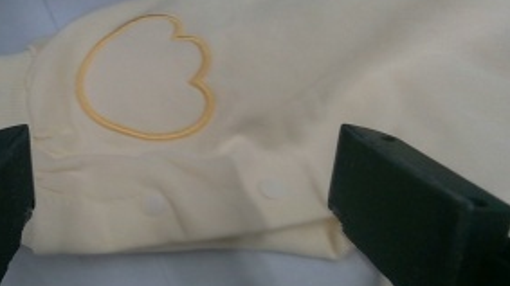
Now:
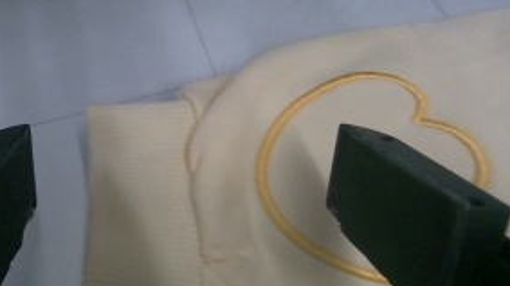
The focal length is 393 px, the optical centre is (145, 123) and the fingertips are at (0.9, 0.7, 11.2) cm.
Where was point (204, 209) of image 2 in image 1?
[34, 108]
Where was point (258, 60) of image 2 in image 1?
[79, 18]
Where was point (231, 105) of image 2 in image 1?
[55, 46]
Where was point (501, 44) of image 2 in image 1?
out of view
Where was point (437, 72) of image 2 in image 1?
[190, 9]
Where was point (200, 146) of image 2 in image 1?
[33, 72]
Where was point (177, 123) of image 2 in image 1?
[21, 63]
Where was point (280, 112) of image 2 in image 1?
[92, 47]
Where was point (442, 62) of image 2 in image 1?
[195, 2]
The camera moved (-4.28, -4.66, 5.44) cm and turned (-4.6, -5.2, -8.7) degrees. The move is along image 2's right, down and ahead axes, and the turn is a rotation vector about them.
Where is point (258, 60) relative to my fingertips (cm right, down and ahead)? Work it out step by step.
Match in image 1: (79, 18)
Lens distortion: small
Corrected for the turn = (79, 18) rotated by (4.6, 5.2, 8.7) degrees = (133, -22)
Disparity in x = 133 - 258 = -125 px
Pixels from centre = 133 - 145 = -12 px
Depth = (focal length * move right - pixels from centre * move ahead) / disparity = (393 * (-4.28) - (-12) * 5.44) / (-125) = (-1682.04 - (-65.28)) / (-125) = -1616.76 / (-125) = 12.9 cm
Right of the camera = (x - centre x) * depth / focal length = (258 - 145) * 12.9 / 393 = 3.7 cm
Down from the camera = (y - centre y) * depth / focal length = (60 - 123) * 12.9 / 393 = -2.1 cm
Offset = (right, down, depth) - fingertips = (3.7, -2.1, 12.9) - (0.9, 0.7, 11.2) = (2.8, -2.8, 1.7) cm
Between the fingers? no
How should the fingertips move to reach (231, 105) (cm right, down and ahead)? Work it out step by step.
Match in image 1: (55, 46)
Lens distortion: small
Corrected for the turn = (55, 46) rotated by (4.6, 5.2, 8.7) degrees = (105, 4)
Disparity in x = 105 - 231 = -126 px
Pixels from centre = 105 - 145 = -40 px
Depth = (focal length * move right - pixels from centre * move ahead) / disparity = (393 * (-4.28) - (-40) * 5.44) / (-126) = (-1682.04 - (-217.6)) / (-126) = -1464.44 / (-126) = 11.6 cm
Right of the camera = (x - centre x) * depth / focal length = (231 - 145) * 11.6 / 393 = 2.5 cm
Down from the camera = (y - centre y) * depth / focal length = (105 - 123) * 11.6 / 393 = -0.5 cm
Offset = (right, down, depth) - fingertips = (2.5, -0.5, 11.6) - (0.9, 0.7, 11.2) = (1.6, -1.2, 0.4) cm
Between the fingers? maybe
